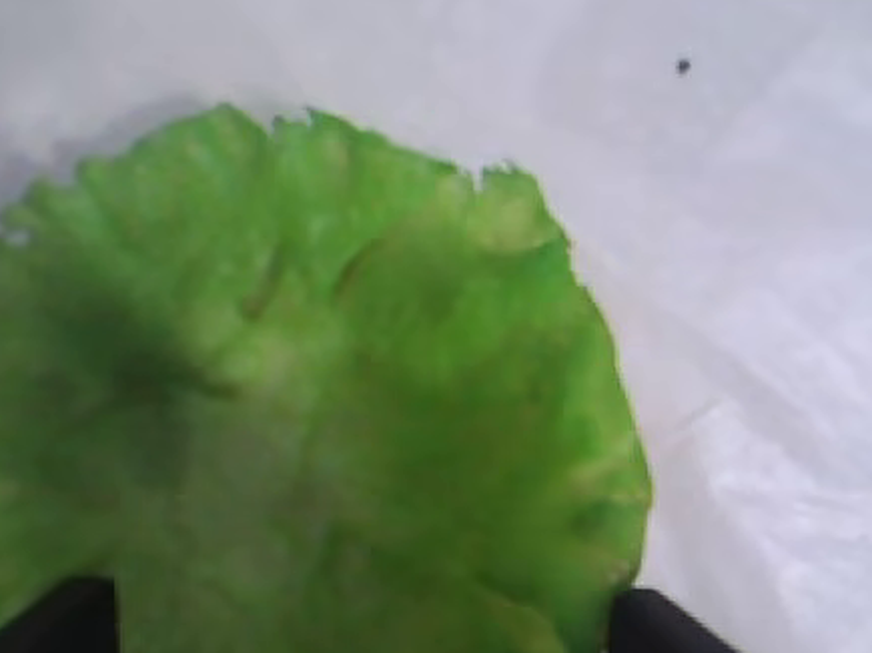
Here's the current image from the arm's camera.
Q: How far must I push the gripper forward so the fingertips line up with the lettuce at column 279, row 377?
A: 0.030 m more.
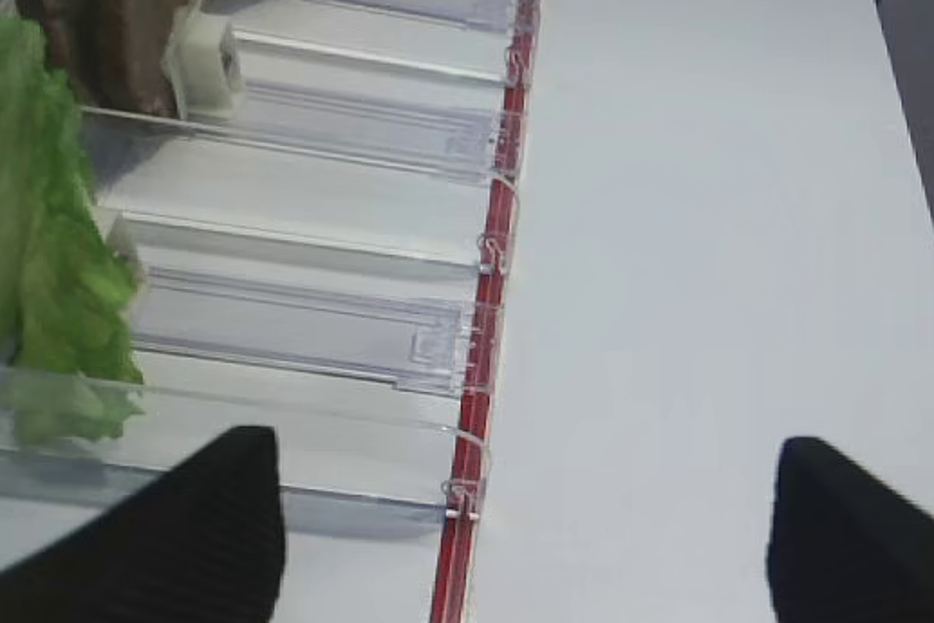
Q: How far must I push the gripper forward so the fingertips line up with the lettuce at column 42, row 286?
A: 0.141 m more.
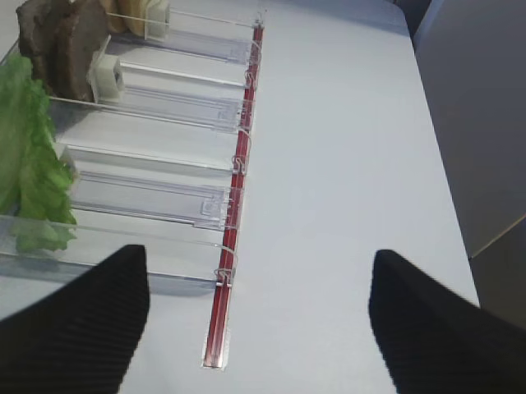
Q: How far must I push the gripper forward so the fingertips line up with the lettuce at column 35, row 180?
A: 0.131 m more.
